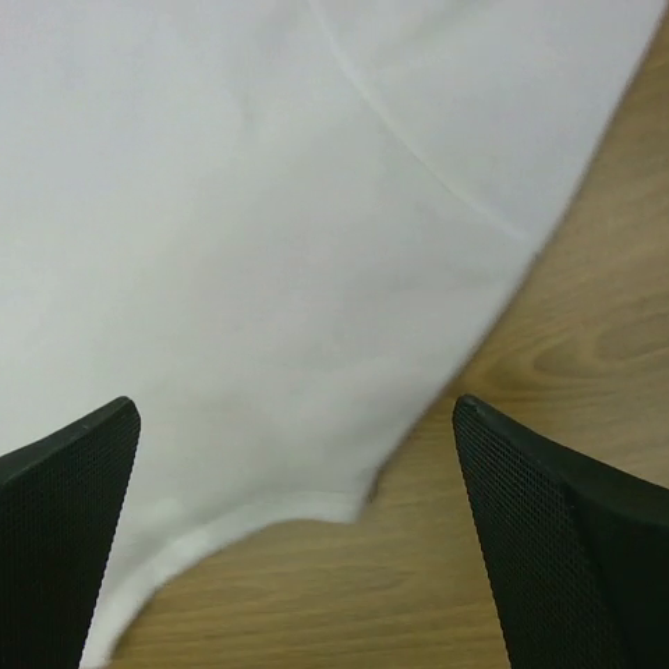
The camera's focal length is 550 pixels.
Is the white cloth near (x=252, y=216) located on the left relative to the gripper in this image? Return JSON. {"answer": true}
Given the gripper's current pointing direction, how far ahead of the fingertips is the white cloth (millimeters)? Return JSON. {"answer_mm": 134}
